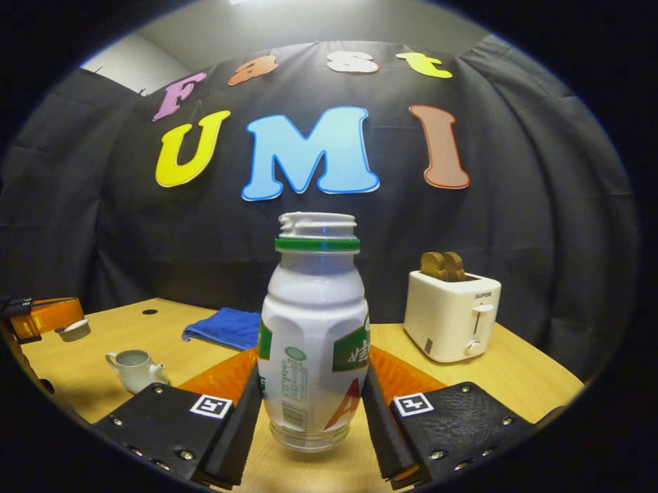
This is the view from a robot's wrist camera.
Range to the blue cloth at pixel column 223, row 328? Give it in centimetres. 42.5
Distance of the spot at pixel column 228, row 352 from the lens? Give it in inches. 14.3
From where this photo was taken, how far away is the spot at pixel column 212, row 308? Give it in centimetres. 58.9
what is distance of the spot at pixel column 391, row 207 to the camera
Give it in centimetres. 52.0
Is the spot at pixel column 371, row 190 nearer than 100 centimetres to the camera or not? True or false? True.
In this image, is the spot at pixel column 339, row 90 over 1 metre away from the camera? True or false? False.
